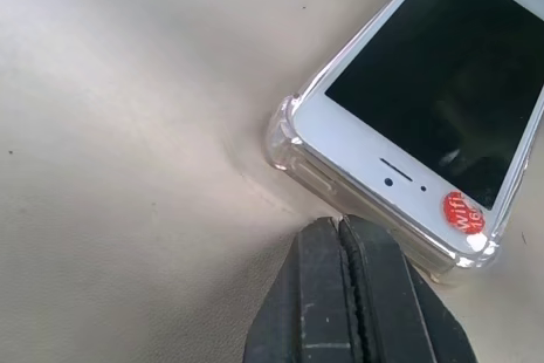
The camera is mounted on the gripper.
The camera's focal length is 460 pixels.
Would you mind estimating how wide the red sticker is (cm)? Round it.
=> Roughly 1 centimeter
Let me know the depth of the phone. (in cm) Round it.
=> Roughly 12 centimeters
